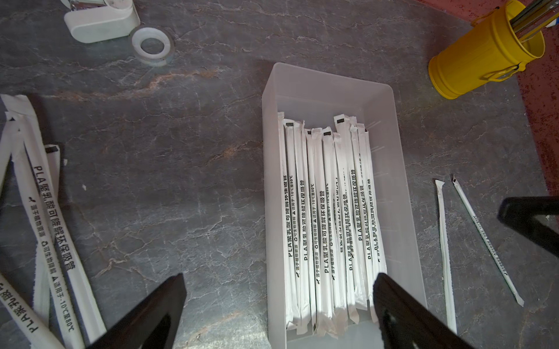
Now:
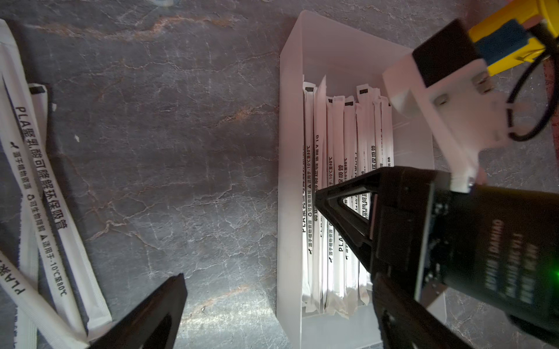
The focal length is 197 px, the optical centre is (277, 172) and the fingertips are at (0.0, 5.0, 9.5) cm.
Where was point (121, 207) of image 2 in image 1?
[123, 245]
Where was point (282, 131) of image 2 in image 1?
[266, 164]
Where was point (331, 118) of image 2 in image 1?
[311, 148]
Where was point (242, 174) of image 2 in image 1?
[231, 206]
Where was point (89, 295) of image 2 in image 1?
[94, 329]
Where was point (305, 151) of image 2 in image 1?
[288, 181]
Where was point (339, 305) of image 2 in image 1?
[328, 325]
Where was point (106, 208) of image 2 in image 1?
[109, 247]
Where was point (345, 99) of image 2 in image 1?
[323, 130]
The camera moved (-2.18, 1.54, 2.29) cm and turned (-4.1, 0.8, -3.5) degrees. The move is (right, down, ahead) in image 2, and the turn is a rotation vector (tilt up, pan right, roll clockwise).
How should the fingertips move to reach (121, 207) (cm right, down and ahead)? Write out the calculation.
In image 1: (123, 245)
Lens distortion: small, but non-square pixels can throw off triangulation
Estimated depth ≈ 17.1 cm
Right of the camera ≈ -13.6 cm
Down from the camera ≈ 2.8 cm
Offset = (right, down, depth) − fingertips = (-13.6, 2.8, 17.1) − (0.0, 5.0, 9.5) = (-13.6, -2.2, 7.6) cm
Between the fingers? no
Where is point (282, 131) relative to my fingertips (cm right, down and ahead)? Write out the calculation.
In image 1: (266, 164)
Lens distortion: small
Without the rotation = (266, 164) rotated by (4.1, -0.8, 3.5) degrees = (264, 149)
Disparity in x = 264 − 282 = -18 px
Pixels from centre = 264 − 277 = -13 px
Depth = (focal length × move right − pixels from centre × move ahead) ÷ disparity = (197 × (-2.18) − (-13) × 2.29) ÷ (-18) = (-429.46 − (-29.77)) ÷ (-18) = -399.69 ÷ (-18) = 22.2 cm
Right of the camera ≈ 0.6 cm
Down from the camera ≈ -4.4 cm
Offset = (right, down, depth) − fingertips = (0.6, -4.4, 22.2) − (0.0, 5.0, 9.5) = (0.6, -9.4, 12.7) cm
Between the fingers? no
